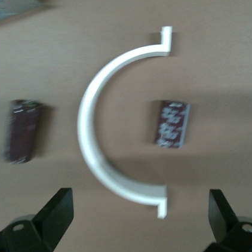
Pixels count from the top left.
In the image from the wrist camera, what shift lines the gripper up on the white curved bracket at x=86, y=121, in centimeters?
left: 6.0 cm, up: 4.8 cm
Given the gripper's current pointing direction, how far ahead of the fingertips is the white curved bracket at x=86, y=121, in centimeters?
about 7.7 cm
